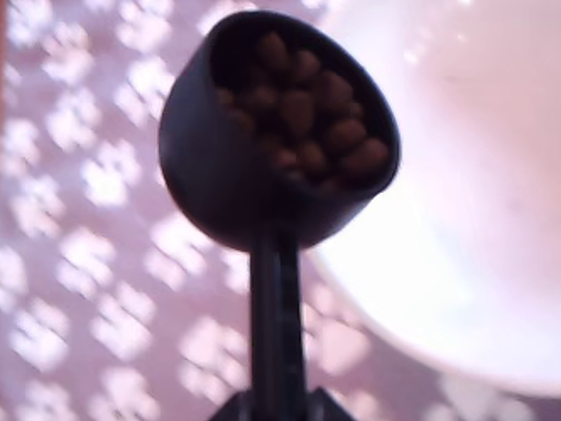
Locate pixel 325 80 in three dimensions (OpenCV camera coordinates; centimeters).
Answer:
(0.9, -2.7, 16.0)

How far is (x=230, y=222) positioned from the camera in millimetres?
144

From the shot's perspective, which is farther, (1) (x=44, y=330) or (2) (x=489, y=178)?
(1) (x=44, y=330)

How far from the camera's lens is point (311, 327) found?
0.958ft

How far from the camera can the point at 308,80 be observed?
160 mm

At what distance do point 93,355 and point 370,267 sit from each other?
18.7 centimetres

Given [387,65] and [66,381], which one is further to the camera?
[66,381]

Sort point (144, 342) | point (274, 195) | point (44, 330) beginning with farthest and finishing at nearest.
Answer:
point (44, 330) → point (144, 342) → point (274, 195)

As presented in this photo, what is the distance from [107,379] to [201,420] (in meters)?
0.055

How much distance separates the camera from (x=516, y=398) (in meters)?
0.249

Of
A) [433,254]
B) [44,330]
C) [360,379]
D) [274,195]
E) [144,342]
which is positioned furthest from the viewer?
[44,330]

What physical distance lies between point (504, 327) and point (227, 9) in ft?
0.702

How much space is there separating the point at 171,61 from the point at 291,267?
0.813ft

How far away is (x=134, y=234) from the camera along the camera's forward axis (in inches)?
13.69

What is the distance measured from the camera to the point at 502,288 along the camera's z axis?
0.693ft

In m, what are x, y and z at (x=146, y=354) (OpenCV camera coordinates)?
(-0.058, 0.063, 0.328)

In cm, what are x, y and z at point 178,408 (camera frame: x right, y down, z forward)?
(-4.3, 8.2, 31.3)

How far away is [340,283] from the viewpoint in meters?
0.191

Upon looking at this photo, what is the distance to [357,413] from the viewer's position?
27.4 centimetres

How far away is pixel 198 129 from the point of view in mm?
138

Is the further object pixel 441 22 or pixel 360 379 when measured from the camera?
pixel 360 379

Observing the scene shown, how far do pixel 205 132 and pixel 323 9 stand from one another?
8.01 inches

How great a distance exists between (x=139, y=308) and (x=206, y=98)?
0.711 feet
